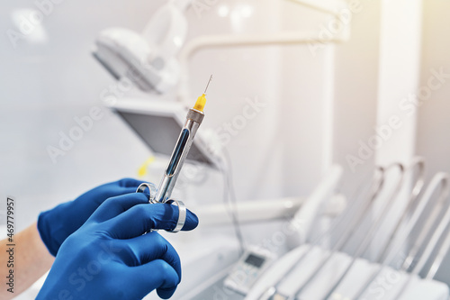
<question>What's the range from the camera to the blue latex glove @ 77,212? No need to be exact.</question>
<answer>49 cm</answer>
